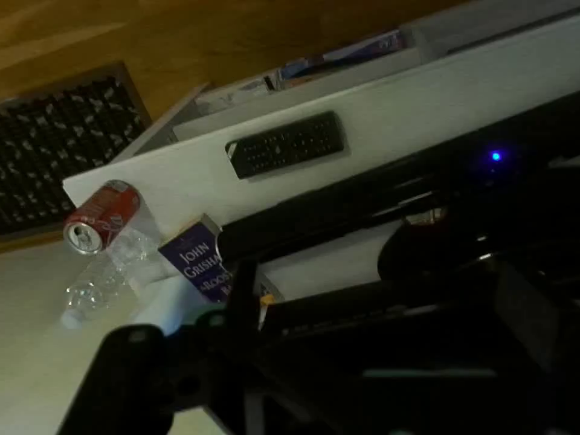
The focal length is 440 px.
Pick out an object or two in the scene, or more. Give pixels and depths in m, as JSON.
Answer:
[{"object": "book", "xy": [195, 257], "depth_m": 0.742}, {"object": "black remote", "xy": [286, 145], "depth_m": 0.612}, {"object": "small lit blue light", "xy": [496, 156], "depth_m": 0.525}, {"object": "black soundbar", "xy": [331, 212], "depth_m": 0.606}]

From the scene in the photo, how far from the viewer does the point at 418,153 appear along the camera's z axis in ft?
1.896

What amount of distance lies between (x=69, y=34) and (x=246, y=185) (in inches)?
35.58

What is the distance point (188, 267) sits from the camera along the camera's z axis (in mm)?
758

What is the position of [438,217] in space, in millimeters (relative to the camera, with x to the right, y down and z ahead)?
(218, 0, 648)

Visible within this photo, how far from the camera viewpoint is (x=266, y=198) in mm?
690

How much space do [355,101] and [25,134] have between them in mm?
1281

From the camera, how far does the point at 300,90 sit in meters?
0.836

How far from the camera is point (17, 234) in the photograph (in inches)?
66.96

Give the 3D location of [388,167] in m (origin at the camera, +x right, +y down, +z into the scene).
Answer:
(0.131, -0.067, 0.589)

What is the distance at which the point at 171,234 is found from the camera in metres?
0.757

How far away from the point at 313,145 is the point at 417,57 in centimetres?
29.8

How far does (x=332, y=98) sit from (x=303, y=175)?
0.123 metres

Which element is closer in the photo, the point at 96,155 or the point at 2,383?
the point at 2,383

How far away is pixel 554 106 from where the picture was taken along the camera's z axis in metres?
0.515

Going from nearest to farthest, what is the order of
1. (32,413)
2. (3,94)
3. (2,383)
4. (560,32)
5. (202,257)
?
1. (560,32)
2. (202,257)
3. (32,413)
4. (2,383)
5. (3,94)

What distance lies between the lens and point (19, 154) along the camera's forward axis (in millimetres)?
1494

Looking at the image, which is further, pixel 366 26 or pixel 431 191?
pixel 366 26
